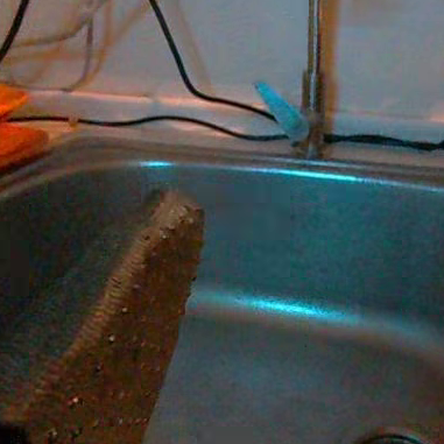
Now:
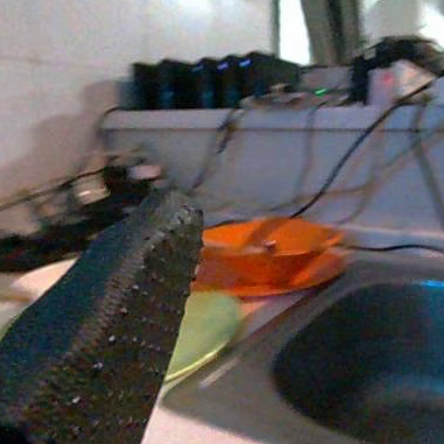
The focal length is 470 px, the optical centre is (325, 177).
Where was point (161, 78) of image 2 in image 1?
out of view
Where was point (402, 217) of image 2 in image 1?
[147, 79]
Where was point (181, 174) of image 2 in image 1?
out of view
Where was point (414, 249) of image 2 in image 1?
[166, 122]
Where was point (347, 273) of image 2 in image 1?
[53, 154]
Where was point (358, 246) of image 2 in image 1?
[90, 120]
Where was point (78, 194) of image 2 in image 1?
out of view
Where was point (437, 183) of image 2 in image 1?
[187, 31]
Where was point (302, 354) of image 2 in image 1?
out of view
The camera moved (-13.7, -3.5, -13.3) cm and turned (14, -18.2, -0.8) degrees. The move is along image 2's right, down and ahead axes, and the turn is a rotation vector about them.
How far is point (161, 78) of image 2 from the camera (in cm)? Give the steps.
Match in image 1: out of view, so can't triangulate
Estimated depth ≈ 92.1 cm
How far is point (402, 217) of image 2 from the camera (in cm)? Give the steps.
Match in image 1: (147, 79)
Lens distortion: small
Corrected for the turn = (147, 79) rotated by (-14, 18.2, 0.8) degrees = (307, 197)
Parallax in x = 307 - 402 = -95 px
Pixels from centre = 307 - 325 = -18 px
Depth = (focal length · move right - pixels from centre · move ahead) / parallax = (470 · (-13.7) - (-18) · (-13.3)) / (-95) = (-6439 - 239.4) / (-95) = -6678.4 / (-95) = 70.3 cm
